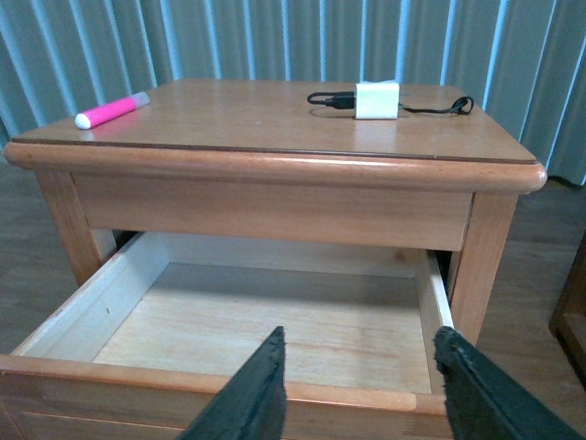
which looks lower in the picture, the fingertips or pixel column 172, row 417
pixel column 172, row 417

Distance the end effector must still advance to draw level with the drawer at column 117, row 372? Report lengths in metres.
approximately 0.107 metres

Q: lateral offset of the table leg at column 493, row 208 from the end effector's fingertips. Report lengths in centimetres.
14.5 centimetres to the right

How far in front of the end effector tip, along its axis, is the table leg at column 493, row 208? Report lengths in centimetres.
approximately 25.3 centimetres

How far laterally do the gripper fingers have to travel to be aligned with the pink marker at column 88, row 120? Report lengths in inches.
9.7 inches to the left

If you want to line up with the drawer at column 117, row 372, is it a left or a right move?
left

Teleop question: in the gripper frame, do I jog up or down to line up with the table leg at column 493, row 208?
down

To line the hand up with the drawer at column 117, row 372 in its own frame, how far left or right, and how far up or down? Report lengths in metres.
0.142 metres to the left, then 0.131 metres down

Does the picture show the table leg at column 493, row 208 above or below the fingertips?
above

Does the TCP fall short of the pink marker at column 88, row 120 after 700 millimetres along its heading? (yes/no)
no

